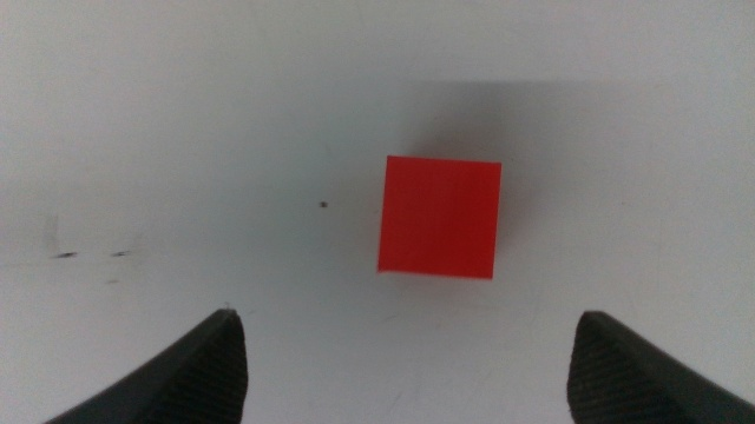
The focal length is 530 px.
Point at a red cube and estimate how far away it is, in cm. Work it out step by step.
Position in the image: (439, 225)
Edge pixels: (382, 213), (496, 221)
Size in the image = √((496 − 382)² + (221 − 213)²) = 114 px
Actual size ≈ 4.8 cm
Depth = focal length × actual size ÷ size in the image = 530 × 4.8 ÷ 114 = 22.3 cm
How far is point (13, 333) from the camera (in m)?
0.302
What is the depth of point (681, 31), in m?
0.271
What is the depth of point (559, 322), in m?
0.276
